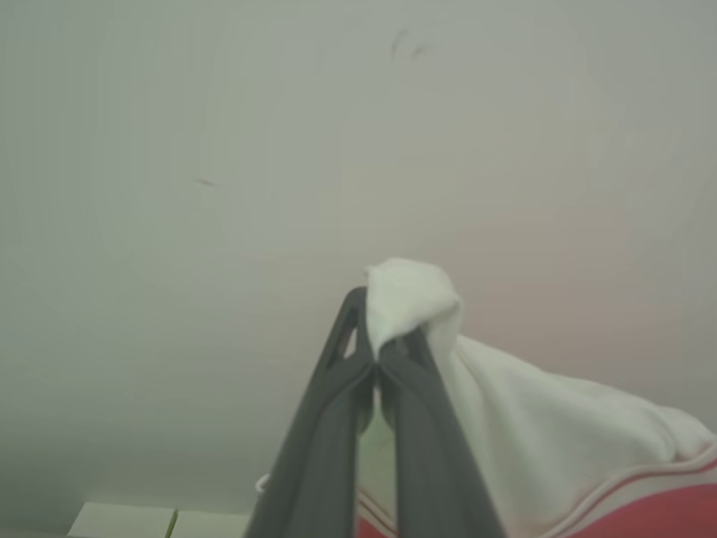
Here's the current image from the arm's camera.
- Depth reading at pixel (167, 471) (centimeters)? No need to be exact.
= 45
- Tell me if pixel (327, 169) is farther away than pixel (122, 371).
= no
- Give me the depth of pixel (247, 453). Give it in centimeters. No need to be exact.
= 43
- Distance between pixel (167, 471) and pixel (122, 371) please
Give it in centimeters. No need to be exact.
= 13
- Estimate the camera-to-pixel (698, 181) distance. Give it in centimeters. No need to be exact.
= 25
